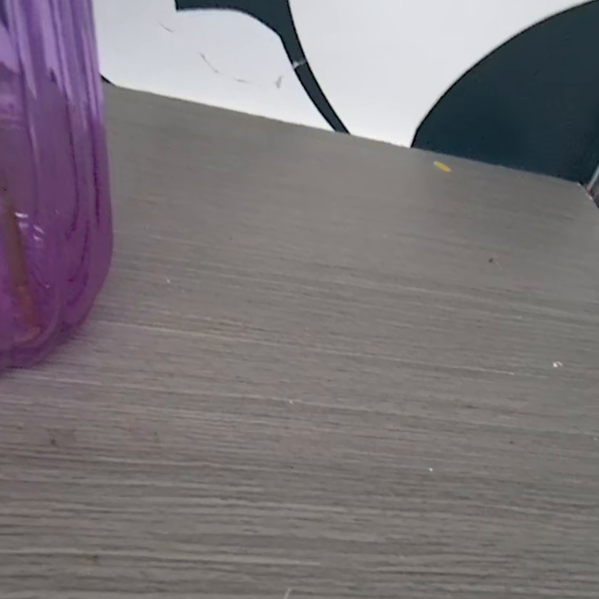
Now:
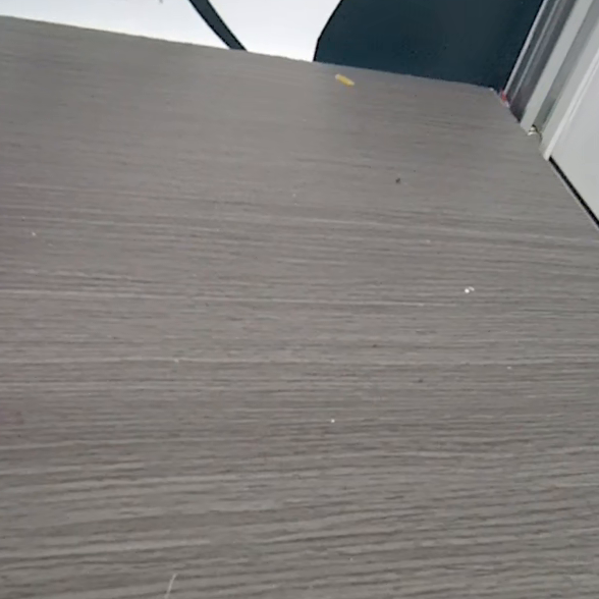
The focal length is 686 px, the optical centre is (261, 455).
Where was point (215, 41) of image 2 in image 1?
[323, 124]
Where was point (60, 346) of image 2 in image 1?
[191, 379]
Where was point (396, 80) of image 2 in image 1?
[489, 170]
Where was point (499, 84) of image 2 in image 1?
[584, 179]
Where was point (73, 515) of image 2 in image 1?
[202, 527]
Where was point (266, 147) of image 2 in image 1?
[370, 220]
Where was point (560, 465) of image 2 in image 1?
out of view
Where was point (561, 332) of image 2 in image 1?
out of view
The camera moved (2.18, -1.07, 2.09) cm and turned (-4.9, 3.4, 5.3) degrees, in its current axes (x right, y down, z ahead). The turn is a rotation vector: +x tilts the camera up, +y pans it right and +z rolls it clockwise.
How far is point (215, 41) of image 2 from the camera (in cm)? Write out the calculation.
Match in image 1: (323, 124)
Lens distortion: small, but non-square pixels can throw off triangulation
Depth by eye ≈ 41.5 cm
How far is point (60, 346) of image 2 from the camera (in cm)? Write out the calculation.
Match in image 1: (191, 379)
Lens distortion: small, but non-square pixels can throw off triangulation
Depth by eye ≈ 22.2 cm
